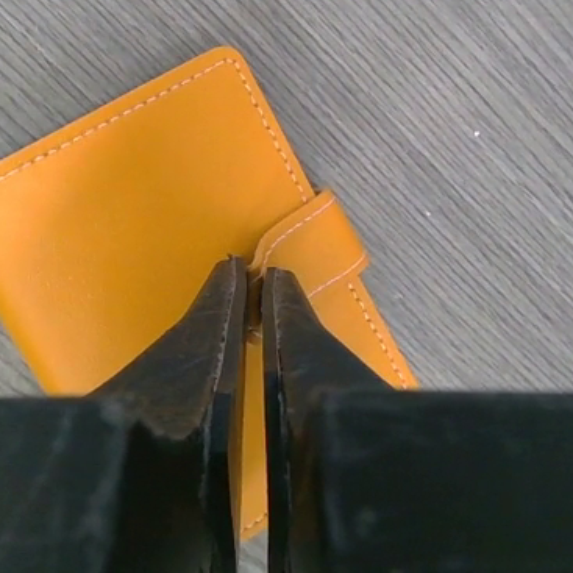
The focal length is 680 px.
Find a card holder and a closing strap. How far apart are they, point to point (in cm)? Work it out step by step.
Card holder: pixel (116, 205), depth: about 14.9 cm
Closing strap: pixel (314, 239), depth: about 15.7 cm
Difference across the image: about 4.5 cm
Depth difference = 15.7 - 14.9 = 0.8 cm
Straight-line distance = sqrt(difference across the image^2 + depth difference^2) = sqrt(4.5^2 + 0.8^2) = 4.6 cm
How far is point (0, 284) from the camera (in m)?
0.14
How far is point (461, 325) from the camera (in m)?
0.19
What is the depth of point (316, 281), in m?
0.16
